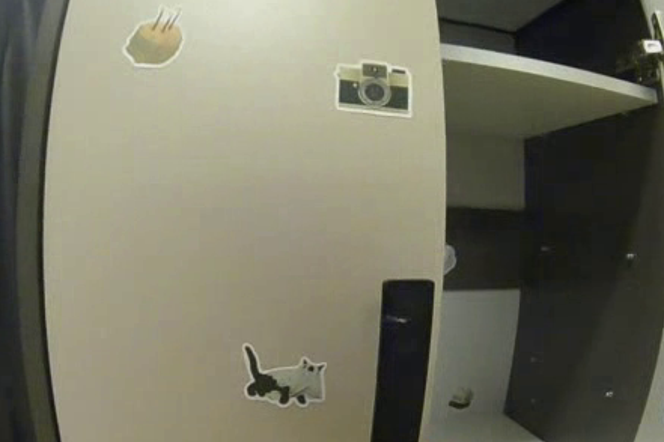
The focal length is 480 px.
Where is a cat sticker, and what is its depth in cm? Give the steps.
Position in the image: (283, 378)
Edges: (246, 372), (324, 389)
Apparent size = √((324 - 246)² + (389 - 372)²) = 80 px
True size ≈ 5.0 cm
Depth = focal length · true size / apparent size = 480 · 5.0 / 80 = 30.0 cm
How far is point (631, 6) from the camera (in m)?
0.320
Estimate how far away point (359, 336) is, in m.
0.285
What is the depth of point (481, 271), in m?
0.607
